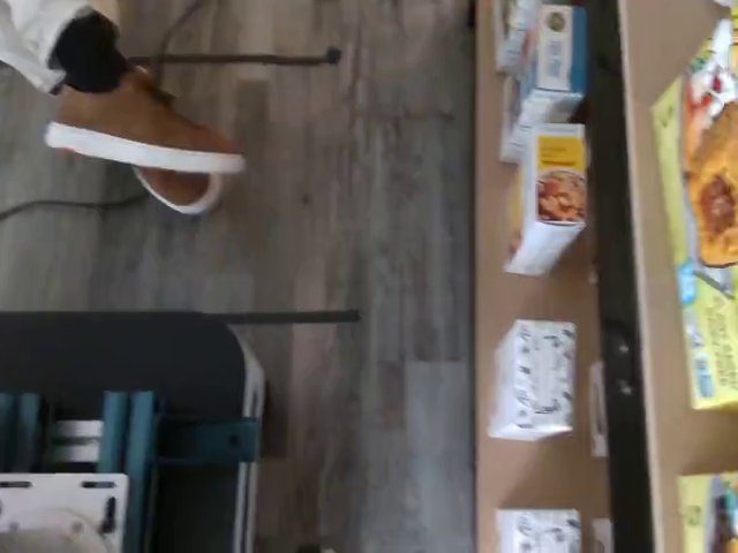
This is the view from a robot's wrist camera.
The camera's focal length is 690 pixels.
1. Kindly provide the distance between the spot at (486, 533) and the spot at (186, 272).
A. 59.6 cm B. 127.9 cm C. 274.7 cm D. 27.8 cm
A. 59.6 cm
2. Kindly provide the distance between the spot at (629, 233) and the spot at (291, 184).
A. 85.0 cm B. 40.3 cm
A. 85.0 cm
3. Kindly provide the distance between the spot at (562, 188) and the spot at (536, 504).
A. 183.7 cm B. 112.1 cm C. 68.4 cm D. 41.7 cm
D. 41.7 cm
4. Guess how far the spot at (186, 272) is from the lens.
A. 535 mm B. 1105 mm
B. 1105 mm
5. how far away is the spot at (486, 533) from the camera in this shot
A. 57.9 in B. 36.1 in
B. 36.1 in
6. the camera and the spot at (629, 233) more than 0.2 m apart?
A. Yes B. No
A. Yes
